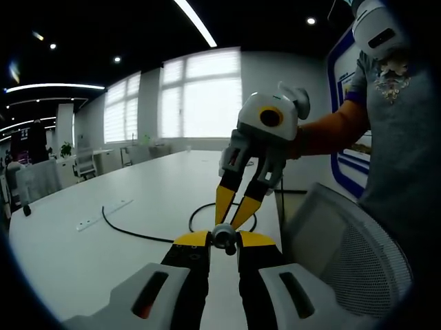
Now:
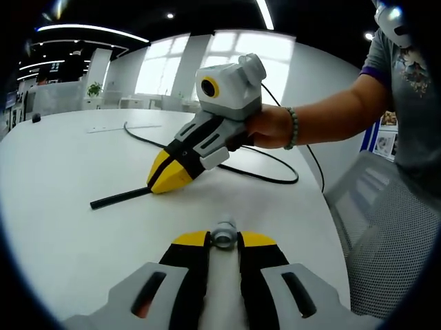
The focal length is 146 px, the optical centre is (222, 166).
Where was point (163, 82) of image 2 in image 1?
[128, 127]
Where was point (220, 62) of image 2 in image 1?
[175, 94]
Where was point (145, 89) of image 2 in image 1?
[113, 137]
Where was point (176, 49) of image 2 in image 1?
[131, 90]
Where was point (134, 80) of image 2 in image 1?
[101, 130]
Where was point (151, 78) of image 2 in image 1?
[116, 124]
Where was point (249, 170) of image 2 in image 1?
hidden
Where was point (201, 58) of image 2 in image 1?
[157, 93]
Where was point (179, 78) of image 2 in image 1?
[141, 119]
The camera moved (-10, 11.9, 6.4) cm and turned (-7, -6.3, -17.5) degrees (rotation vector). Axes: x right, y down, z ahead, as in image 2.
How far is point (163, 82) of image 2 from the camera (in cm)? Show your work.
Match in image 1: (128, 127)
Lens distortion: too large to triangulate
Estimated depth: about 300.7 cm
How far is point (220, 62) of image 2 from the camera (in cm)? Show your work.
Match in image 1: (175, 94)
Lens distortion: too large to triangulate
Estimated depth: about 237.0 cm
